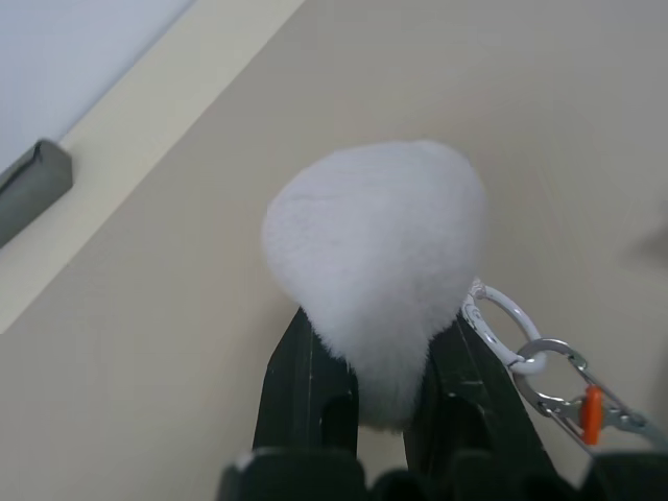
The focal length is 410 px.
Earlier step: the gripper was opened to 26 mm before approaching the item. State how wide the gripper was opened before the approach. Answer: The gripper was opened to 26 mm before the approach.
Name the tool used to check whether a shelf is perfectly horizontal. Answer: A spirit level
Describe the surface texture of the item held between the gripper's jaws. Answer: It has a soft, fuzzy, fur-like texture.
How far does the camera sit from the white fluffy zipper charm at column 377, row 252? Answer: 2.5 in
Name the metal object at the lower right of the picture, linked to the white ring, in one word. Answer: Carabiner
Which one is farther, camera-wise: the spot at pixel column 657, row 257 or the spot at pixel column 316, row 188? Answer: the spot at pixel column 657, row 257
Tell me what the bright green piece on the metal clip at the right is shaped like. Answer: The piece on the metal clip is orange, not green, and it looks like a small short bar.
How far is the spot at pixel column 290, row 232 from where the picture was taken? Answer: 2.8 in
